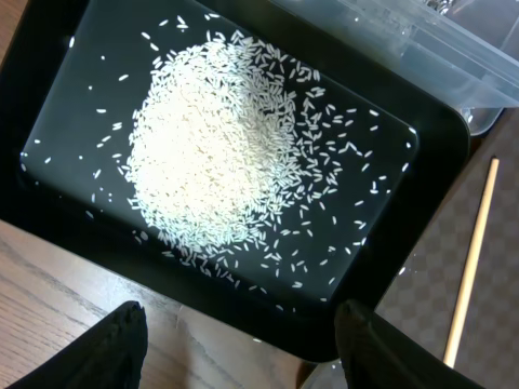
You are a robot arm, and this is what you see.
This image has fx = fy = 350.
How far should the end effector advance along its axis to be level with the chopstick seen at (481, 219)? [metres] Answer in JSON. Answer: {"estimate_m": 0.163}
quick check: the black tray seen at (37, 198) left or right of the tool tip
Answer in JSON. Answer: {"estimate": "left"}
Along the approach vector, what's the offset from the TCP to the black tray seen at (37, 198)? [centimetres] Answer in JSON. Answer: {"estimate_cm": 15.0}
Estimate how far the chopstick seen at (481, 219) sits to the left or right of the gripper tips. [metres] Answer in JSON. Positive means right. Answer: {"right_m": 0.189}
